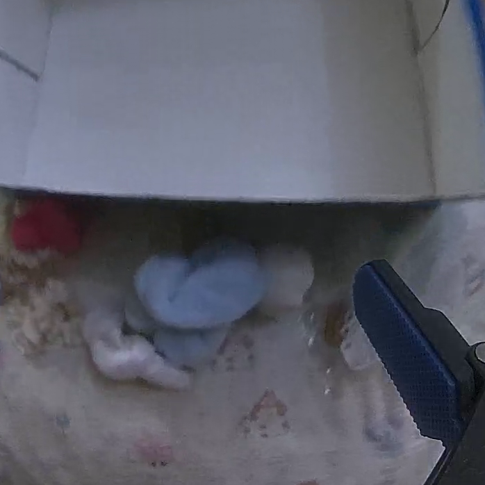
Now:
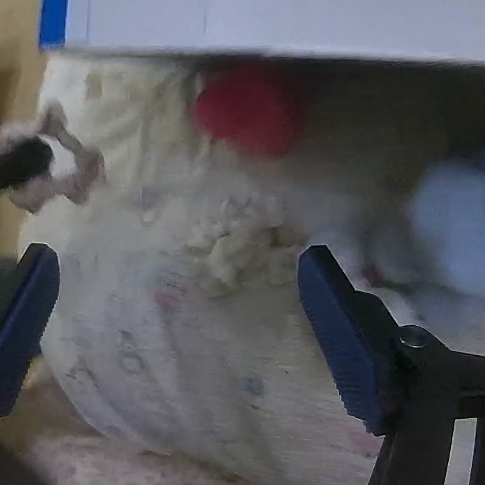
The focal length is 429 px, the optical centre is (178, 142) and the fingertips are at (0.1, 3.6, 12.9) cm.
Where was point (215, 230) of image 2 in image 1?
[25, 308]
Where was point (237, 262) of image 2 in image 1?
[41, 327]
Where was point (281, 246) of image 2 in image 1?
[70, 318]
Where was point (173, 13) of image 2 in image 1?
[2, 156]
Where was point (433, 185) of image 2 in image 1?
[146, 264]
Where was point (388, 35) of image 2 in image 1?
[146, 178]
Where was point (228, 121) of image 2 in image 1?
[36, 234]
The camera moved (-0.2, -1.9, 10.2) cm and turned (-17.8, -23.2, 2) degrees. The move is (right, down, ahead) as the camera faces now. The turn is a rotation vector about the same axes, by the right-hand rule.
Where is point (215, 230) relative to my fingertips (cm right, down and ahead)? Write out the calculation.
Same point in image 1: (25, 308)
Lens distortion: too large to triangulate
Depth by eye ≈ 22.6 cm
Right of the camera = (x - centre x) × depth / focal length = (215 - 178) × 22.6 / 429 = 1.9 cm
Down from the camera = (y - centre y) × depth / focal length = (230 - 142) × 22.6 / 429 = 4.6 cm
Offset = (right, down, depth) - fingertips = (1.9, 4.6, 22.6) - (0.1, 3.6, 12.9) = (1.8, 1.0, 9.7) cm
Between the fingers? no
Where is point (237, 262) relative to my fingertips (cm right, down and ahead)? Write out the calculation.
Same point in image 1: (41, 327)
Lens distortion: too large to triangulate
Depth by eye ≈ 21.2 cm
Right of the camera ≈ 3.0 cm
Down from the camera ≈ 6.1 cm
Offset = (right, down, depth) - fingertips = (3.0, 6.1, 21.2) - (0.1, 3.6, 12.9) = (2.9, 2.5, 8.3) cm
Between the fingers? no
